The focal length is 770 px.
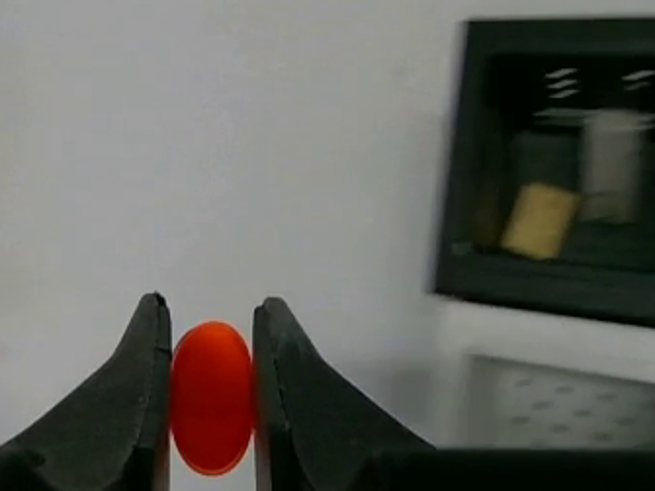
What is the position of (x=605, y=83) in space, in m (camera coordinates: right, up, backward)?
(0.106, 0.063, -0.307)

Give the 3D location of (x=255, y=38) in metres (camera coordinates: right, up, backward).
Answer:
(-0.046, 0.131, -0.478)

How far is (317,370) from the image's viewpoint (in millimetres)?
106

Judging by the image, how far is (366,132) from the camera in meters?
0.445

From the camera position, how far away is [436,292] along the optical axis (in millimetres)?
288

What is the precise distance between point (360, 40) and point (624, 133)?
6.97 inches

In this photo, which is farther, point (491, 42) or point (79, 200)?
point (79, 200)

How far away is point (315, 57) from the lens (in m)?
0.463

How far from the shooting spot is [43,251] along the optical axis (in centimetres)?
50.6

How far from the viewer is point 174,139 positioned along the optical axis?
1.593 feet

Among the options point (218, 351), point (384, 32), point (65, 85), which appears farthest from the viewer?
point (65, 85)

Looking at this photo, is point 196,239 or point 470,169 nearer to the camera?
point 470,169

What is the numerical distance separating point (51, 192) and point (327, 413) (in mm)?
464

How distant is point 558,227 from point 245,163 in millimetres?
188

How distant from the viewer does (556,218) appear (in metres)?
0.369

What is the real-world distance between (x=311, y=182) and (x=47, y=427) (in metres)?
0.372

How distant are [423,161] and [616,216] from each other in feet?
0.356

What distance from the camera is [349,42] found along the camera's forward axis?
45.7cm

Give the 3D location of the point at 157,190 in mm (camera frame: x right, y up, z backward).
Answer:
(-109, 35, -483)

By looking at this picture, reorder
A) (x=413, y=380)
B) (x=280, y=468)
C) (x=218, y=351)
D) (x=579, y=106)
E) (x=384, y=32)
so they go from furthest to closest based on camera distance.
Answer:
1. (x=384, y=32)
2. (x=413, y=380)
3. (x=579, y=106)
4. (x=218, y=351)
5. (x=280, y=468)

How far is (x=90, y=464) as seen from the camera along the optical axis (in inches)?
2.81

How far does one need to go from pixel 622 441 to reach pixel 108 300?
12.66 inches

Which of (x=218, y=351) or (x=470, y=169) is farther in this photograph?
(x=470, y=169)
